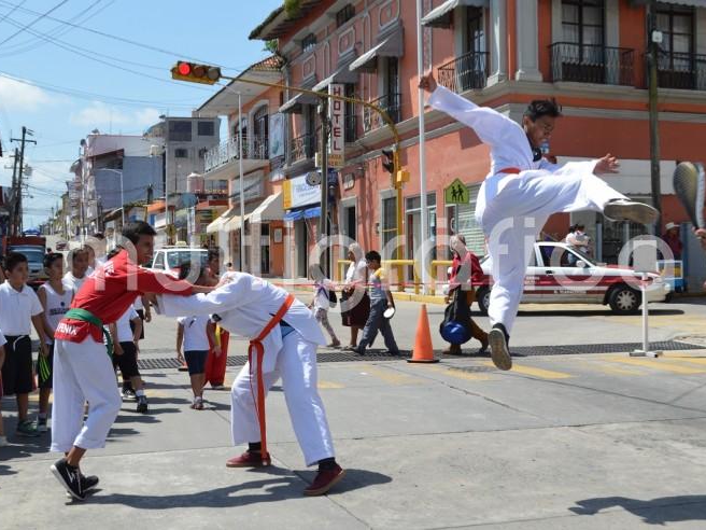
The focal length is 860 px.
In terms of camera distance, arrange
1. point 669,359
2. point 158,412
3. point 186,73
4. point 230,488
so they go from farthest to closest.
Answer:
point 186,73 → point 669,359 → point 158,412 → point 230,488

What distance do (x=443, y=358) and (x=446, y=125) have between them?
15096mm

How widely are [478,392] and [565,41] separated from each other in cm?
1728

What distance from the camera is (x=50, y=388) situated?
834cm

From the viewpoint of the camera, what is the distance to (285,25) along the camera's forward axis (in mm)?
40126

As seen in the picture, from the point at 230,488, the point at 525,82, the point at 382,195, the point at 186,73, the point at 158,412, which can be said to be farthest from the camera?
the point at 382,195

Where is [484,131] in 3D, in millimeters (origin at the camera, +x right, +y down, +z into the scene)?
(1012, -1020, 6588)

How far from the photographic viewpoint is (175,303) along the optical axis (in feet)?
18.9

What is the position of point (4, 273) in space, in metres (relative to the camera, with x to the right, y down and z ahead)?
(-3.58, 0.08, 8.92)

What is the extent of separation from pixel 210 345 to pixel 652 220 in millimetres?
5261

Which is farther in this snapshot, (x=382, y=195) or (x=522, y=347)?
(x=382, y=195)

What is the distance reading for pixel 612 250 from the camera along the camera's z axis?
2499cm

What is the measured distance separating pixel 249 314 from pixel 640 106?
71.6 feet

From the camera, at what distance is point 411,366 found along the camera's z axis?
40.5ft

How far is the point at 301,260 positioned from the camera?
41.2 meters

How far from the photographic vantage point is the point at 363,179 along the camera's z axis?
33.6 m

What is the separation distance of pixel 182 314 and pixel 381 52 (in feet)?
83.3

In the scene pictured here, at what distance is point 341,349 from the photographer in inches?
570

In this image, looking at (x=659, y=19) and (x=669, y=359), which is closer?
(x=669, y=359)

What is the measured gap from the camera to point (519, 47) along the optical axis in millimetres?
23733

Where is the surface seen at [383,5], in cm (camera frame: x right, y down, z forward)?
(112, -943, 3134)

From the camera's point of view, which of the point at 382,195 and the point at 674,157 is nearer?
the point at 674,157

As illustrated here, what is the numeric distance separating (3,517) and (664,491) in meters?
4.19
